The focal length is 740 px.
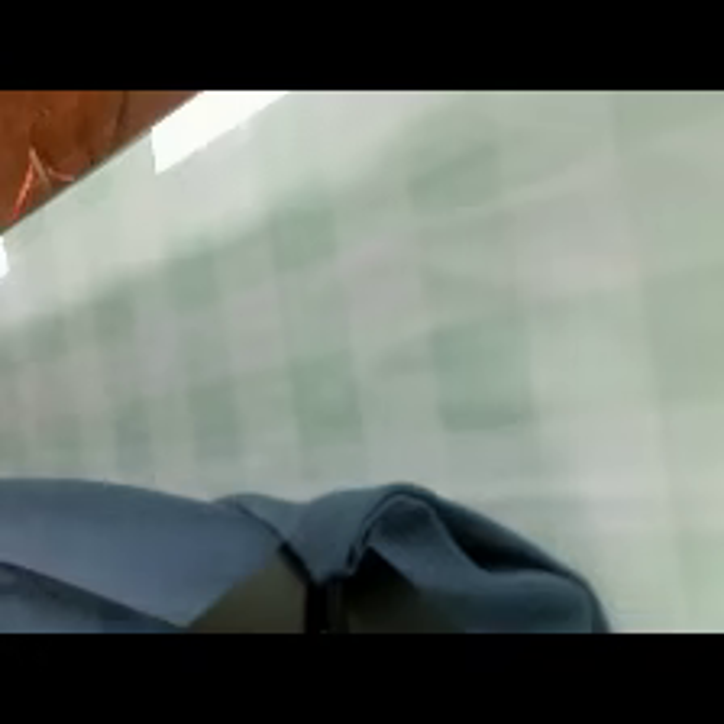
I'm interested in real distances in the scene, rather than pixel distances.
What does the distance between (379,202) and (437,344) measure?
0.204ft

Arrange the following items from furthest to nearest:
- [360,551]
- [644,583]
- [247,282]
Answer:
[247,282] → [644,583] → [360,551]

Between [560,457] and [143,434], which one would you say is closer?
[560,457]

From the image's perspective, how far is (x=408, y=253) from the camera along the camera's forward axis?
28.4 centimetres

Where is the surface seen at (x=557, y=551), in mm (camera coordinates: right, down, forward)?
(84, 51, 255)

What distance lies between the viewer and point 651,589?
0.771 feet

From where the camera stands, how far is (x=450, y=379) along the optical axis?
27.7 cm

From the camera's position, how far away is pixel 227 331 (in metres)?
0.36

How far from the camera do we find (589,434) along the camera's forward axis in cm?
24.3

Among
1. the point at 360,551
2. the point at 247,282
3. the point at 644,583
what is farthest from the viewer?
the point at 247,282

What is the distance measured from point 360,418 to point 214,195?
13.7 cm

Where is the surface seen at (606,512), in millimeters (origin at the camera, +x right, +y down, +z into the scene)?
(95, 36, 242)

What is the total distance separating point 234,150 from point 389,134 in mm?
92

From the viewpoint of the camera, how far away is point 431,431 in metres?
0.29

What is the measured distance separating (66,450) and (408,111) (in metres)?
0.32

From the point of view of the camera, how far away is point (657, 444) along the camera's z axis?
0.750 ft

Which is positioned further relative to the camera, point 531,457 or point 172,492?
point 172,492

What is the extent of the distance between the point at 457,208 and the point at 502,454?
3.57 inches

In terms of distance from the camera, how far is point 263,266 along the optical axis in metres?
0.34

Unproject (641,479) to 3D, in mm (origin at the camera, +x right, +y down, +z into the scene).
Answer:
(102, 24, 232)

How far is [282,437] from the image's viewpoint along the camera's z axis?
0.34 m

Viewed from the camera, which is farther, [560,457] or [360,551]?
[560,457]

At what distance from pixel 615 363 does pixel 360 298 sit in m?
0.11
